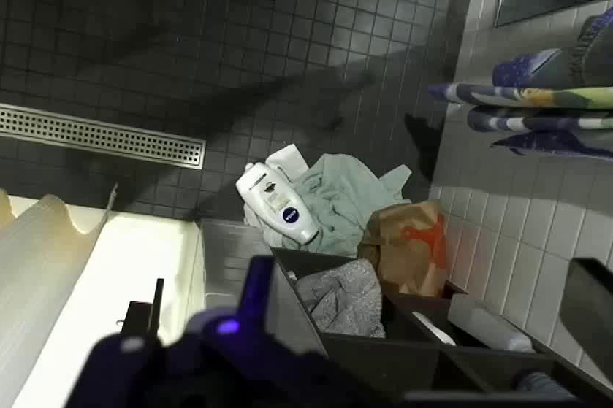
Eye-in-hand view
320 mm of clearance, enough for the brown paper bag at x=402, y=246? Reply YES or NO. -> YES.
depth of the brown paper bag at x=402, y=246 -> 1.201 m.
